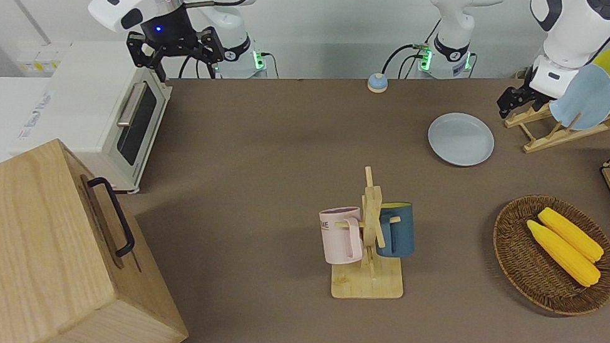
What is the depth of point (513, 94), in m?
0.85
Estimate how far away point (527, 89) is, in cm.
84.4
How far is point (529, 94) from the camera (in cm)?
85.7
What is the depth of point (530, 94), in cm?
86.2
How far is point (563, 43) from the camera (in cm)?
71.0
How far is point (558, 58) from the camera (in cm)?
73.7
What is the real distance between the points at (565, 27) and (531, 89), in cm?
16.6
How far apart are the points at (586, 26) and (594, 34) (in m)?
0.02
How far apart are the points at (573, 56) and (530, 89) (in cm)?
12.7
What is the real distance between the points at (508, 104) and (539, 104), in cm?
12.3
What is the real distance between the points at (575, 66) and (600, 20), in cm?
10.6
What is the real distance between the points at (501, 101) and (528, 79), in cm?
7.9
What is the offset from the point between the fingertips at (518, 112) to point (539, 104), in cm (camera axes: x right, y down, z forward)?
4.4, -1.7, -1.7
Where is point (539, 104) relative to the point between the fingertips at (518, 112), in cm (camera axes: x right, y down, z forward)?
4.4, -1.8, -1.8
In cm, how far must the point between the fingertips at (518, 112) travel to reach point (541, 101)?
5.7
